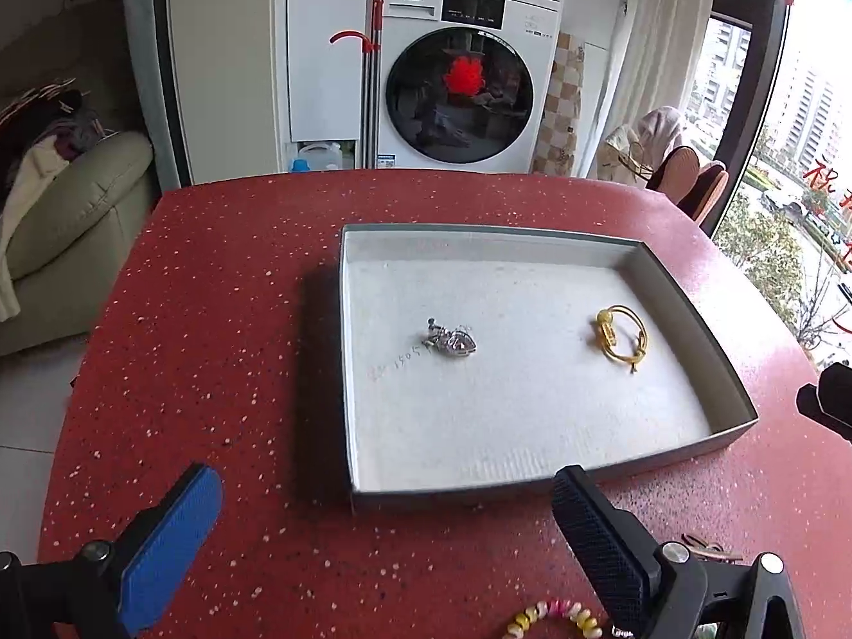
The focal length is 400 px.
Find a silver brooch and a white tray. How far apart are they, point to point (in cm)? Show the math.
Silver brooch: at (453, 344), depth: about 25.6 cm
White tray: at (539, 402), depth: about 23.6 cm
Difference across the image: about 6.4 cm
Depth difference = 25.6 - 23.6 = 2.0 cm
Straight-line distance = sqrt(difference across the image^2 + depth difference^2) = sqrt(6.4^2 + 2.0^2) = 6.7 cm
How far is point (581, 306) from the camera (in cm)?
29.9
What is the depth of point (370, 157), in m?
1.10
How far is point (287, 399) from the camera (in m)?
0.23
